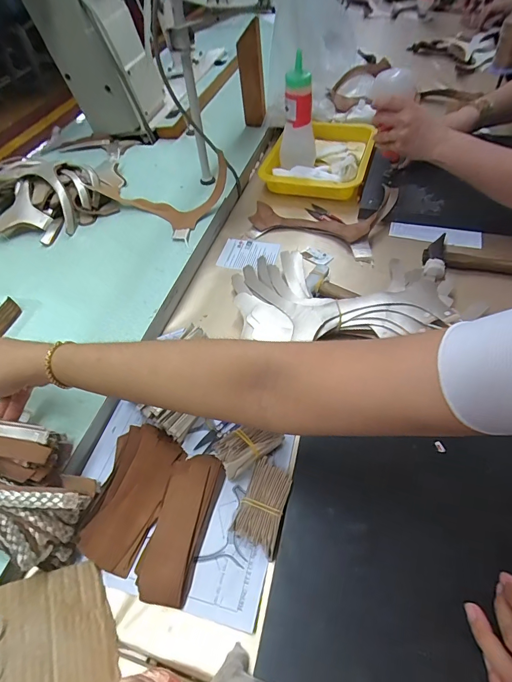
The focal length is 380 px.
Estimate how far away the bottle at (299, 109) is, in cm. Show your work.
Edge pixels: (298, 49), (298, 166)
True span: about 21.9 cm
Apparent span = 166 - 49 = 117 px
Distance = focal length * true span / apparent span = 380 * 21.9 / 117 = 71.1 cm
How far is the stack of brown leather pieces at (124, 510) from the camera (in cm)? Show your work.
Edge pixels: (159, 429), (100, 569)
True span: about 15.7 cm
Apparent span = sqrt((159 - 100)^2 + (569 - 429)^2) = 152 px
Distance = focal length * true span / apparent span = 380 * 15.7 / 152 = 39.2 cm
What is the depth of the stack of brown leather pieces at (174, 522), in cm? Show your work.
Edge pixels: (202, 454), (154, 604)
True span: about 15.5 cm
Apparent span = sqrt((202 - 154)^2 + (604 - 454)^2) = 157 px
Distance = focal length * true span / apparent span = 380 * 15.5 / 157 = 37.5 cm
